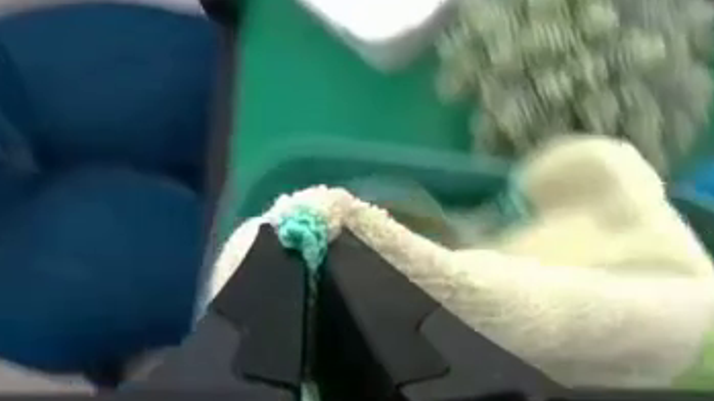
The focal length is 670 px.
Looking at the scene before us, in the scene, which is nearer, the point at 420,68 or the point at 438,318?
the point at 438,318

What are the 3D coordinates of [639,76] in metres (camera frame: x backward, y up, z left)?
(-0.366, 0.065, -0.143)

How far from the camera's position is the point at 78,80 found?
65.3 cm

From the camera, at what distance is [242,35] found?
21.48 inches

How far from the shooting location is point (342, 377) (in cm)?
8.6

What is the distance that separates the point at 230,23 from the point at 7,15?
1.023 feet

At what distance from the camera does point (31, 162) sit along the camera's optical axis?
0.661m

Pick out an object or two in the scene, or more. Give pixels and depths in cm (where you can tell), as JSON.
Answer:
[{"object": "pale green towel", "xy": [573, 266]}, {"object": "translucent blue tub", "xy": [277, 174], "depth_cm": 39.6}]

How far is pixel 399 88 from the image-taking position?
0.514 meters

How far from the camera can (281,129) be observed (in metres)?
0.522

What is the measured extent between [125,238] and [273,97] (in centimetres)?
21.7

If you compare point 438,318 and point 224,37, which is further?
point 224,37

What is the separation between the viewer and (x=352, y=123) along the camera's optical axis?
1.684ft

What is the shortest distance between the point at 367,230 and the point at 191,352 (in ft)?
0.156

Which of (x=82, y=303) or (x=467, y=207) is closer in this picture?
(x=467, y=207)

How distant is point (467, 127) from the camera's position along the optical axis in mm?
499

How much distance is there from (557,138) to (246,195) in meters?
0.174

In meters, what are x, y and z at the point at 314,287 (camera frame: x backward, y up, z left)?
(-0.088, -0.011, 0.006)
